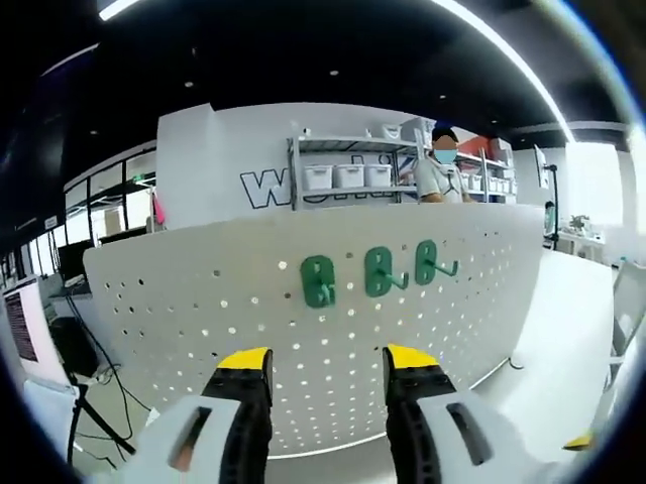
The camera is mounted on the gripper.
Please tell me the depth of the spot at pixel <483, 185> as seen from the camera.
Around 2557mm.
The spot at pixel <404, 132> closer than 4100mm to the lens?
yep
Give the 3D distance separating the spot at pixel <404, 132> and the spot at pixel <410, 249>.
About 2919mm, straight-line.
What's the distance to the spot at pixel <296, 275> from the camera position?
About 162mm.
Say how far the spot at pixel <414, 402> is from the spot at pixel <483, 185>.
3669mm
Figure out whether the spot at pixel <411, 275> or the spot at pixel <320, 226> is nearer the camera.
The spot at pixel <320, 226> is the nearer one.
